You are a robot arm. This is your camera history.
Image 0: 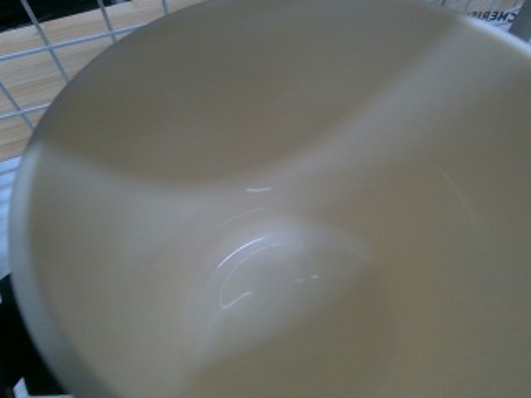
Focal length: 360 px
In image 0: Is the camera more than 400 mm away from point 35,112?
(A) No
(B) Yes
A

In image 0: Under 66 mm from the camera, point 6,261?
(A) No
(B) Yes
A

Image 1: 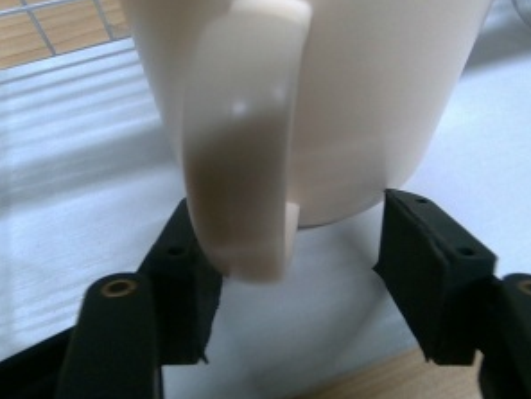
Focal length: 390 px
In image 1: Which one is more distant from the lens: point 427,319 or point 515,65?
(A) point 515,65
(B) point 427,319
A

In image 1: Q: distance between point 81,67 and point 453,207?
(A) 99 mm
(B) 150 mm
B

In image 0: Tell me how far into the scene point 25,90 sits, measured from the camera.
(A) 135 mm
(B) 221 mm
B

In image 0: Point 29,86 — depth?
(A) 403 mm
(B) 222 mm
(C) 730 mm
B

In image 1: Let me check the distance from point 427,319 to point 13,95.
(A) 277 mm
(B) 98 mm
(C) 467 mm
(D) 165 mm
D

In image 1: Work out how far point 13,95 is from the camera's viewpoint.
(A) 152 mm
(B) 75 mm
A

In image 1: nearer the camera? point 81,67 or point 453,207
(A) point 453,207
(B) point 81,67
A

